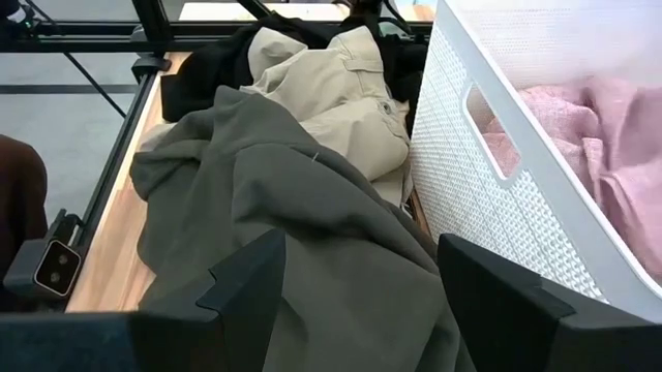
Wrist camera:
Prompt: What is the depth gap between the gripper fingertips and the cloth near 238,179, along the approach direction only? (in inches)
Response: Approximately 6 inches.

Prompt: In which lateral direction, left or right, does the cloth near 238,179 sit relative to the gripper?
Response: Left, judging by the image.

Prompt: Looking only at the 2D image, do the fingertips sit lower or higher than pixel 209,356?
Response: In the 2D image, the fingertips appear higher than pixel 209,356.

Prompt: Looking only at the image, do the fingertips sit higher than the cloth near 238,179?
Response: No.

